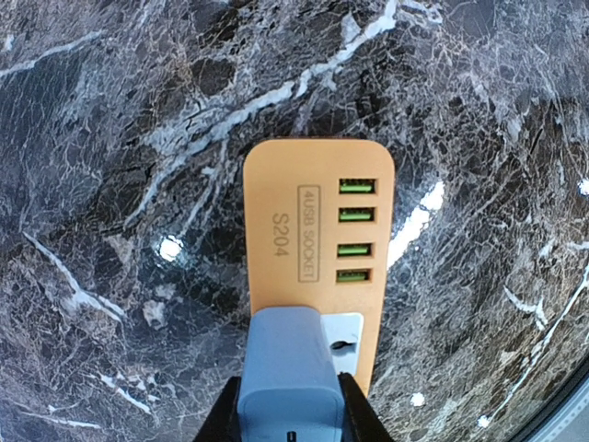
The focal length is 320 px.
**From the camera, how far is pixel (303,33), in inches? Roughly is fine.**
4 inches

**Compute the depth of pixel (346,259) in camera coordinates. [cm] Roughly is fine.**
10 centimeters

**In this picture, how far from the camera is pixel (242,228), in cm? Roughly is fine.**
13 centimeters

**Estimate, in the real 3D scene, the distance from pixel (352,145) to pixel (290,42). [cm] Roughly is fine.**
5 centimeters

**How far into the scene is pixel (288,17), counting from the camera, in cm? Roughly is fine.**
11 centimeters

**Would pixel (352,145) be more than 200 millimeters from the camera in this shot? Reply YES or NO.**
NO

